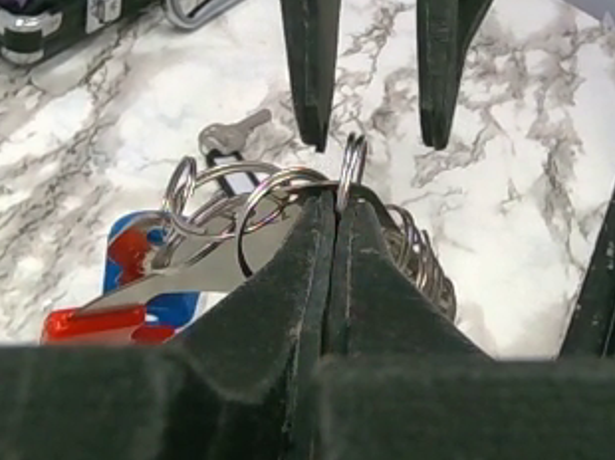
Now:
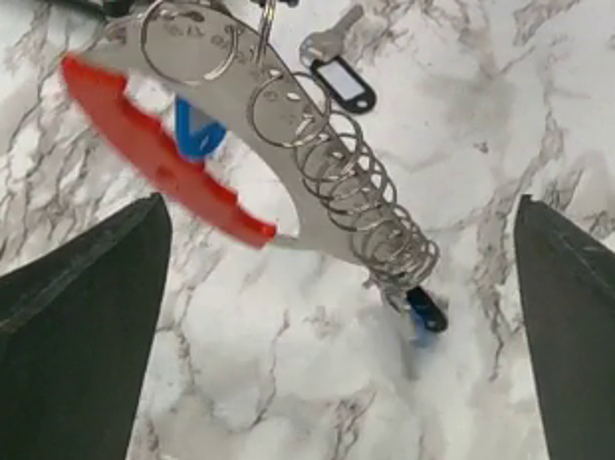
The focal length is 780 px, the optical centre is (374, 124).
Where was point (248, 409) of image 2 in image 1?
out of view
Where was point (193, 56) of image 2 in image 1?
moved
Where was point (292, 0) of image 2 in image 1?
moved
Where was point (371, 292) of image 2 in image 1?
hidden
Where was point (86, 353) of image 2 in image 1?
on the gripper
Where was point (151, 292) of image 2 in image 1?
on the gripper
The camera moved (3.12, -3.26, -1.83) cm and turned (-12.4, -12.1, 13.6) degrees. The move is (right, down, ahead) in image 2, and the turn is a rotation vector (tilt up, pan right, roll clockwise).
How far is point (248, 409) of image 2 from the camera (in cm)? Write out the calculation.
Same point in image 1: out of view, so can't triangulate
Depth by eye ≈ 33.7 cm
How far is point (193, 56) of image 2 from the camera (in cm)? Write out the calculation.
Same point in image 1: it moved, so can't triangulate
Depth by eye ≈ 19.8 cm
